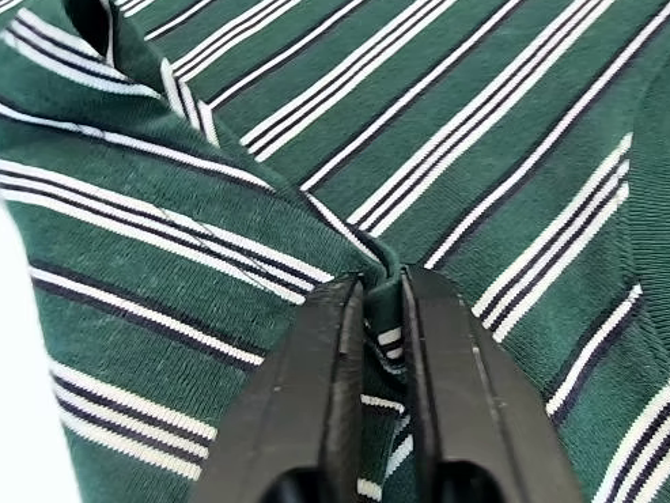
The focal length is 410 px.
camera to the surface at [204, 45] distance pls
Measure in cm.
15.8 centimeters

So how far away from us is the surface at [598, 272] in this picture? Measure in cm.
10.2 centimeters

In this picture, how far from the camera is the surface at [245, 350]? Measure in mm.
95 millimeters

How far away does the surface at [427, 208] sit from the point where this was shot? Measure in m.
0.113 meters

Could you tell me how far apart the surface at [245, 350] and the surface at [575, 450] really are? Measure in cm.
7.2 centimeters

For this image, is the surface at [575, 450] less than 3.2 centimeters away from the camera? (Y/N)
N

